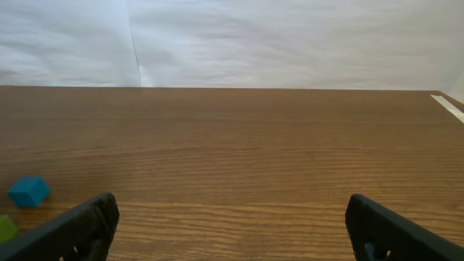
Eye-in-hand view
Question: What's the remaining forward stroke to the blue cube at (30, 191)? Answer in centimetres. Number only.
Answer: 14.6

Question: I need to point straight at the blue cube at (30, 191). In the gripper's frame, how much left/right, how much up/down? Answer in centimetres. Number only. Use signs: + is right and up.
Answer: -25.4, -13.0

